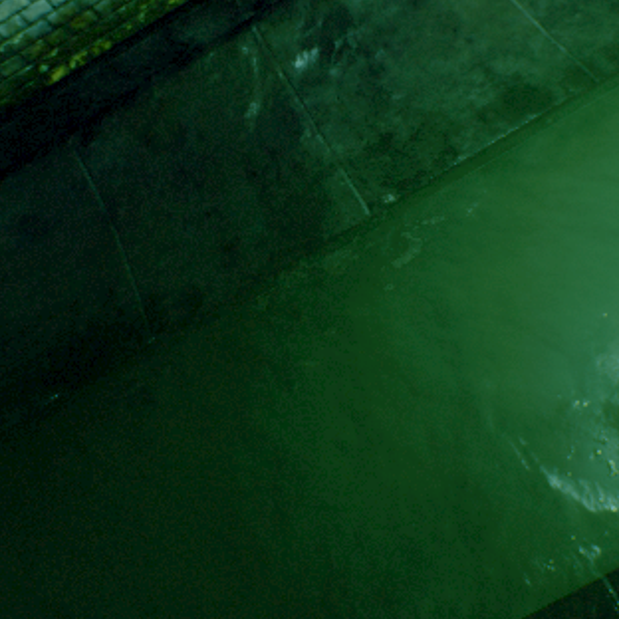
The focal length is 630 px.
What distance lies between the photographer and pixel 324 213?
3158 millimetres

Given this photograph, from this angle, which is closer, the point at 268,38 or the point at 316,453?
the point at 316,453

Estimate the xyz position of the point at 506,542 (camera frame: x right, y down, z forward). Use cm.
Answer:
(71, 81, 253)

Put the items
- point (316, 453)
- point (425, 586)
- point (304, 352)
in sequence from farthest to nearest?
point (304, 352) → point (316, 453) → point (425, 586)

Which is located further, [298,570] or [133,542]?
[133,542]

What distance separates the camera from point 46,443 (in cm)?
335

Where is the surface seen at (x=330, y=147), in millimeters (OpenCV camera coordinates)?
(107, -870, 3263)

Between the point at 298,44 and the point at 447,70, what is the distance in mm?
832

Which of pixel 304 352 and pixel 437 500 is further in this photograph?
pixel 304 352

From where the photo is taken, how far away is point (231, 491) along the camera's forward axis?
9.65 ft

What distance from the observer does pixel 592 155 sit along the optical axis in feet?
9.68

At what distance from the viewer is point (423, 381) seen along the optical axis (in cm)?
283

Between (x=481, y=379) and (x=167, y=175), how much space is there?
195 cm

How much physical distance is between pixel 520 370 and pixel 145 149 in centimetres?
225

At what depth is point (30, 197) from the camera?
140 inches

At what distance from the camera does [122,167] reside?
3491mm

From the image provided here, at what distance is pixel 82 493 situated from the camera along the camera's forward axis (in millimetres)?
3177

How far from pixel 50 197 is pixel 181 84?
1000 mm

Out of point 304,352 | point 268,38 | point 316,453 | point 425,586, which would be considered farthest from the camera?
point 268,38

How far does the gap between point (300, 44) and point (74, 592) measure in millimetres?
2887

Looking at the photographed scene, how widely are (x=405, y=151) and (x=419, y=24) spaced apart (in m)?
0.77

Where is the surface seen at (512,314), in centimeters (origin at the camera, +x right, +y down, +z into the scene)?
(86, -1, 281)

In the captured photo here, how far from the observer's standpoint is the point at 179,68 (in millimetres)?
3430
